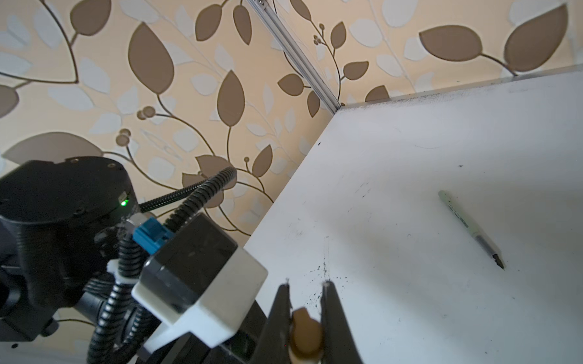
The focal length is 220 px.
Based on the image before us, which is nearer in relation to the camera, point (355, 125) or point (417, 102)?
point (417, 102)

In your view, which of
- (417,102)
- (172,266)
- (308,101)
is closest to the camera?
(172,266)

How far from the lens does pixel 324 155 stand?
0.65 metres

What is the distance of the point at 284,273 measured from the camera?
48.2 cm

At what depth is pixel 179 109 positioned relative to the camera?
63.0 centimetres

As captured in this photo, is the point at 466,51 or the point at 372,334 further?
the point at 466,51

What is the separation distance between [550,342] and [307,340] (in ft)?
0.88

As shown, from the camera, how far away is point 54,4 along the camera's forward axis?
48.9 cm

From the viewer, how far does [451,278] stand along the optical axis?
262 mm

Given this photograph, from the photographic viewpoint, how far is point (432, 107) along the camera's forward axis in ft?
1.45

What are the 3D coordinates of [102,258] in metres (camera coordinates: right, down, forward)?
(-0.146, 0.055, 0.178)

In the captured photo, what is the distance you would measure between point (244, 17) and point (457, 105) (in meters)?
0.63

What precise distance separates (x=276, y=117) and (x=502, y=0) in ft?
1.96

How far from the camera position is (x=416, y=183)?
36.9 centimetres

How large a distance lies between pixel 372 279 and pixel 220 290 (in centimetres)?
29.4

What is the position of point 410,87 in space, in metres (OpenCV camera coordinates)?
(0.306, -0.225, 0.535)

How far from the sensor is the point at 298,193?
24.69 inches

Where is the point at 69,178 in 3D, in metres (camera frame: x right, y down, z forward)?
(-0.160, -0.003, 0.166)

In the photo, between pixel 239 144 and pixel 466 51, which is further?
pixel 239 144

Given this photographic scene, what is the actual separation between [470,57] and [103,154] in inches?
33.63

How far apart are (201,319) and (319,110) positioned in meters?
0.81

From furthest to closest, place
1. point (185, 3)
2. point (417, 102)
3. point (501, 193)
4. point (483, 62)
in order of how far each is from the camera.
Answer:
point (185, 3) → point (417, 102) → point (483, 62) → point (501, 193)

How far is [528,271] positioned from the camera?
0.22 metres
